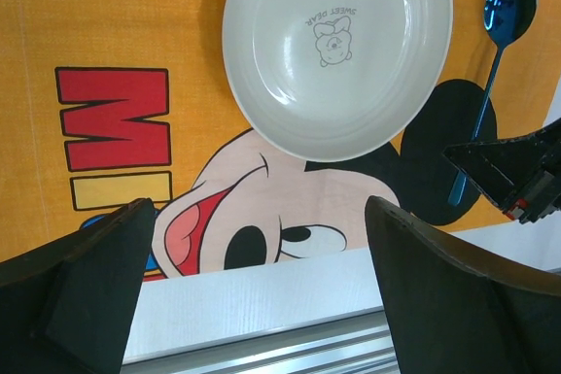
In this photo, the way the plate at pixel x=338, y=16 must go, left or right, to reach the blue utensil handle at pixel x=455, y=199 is right.
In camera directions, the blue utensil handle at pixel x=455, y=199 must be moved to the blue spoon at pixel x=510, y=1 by 0.5 cm to the right, 18.7 cm up and 8.6 cm back.
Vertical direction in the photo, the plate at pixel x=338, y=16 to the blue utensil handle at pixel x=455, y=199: down.
